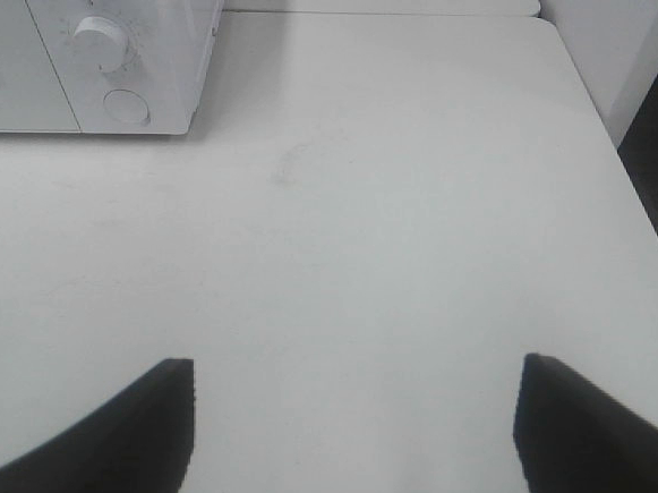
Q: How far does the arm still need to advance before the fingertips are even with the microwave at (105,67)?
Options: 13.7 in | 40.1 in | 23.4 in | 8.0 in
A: 13.7 in
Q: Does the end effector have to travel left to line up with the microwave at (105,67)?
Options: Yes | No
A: Yes
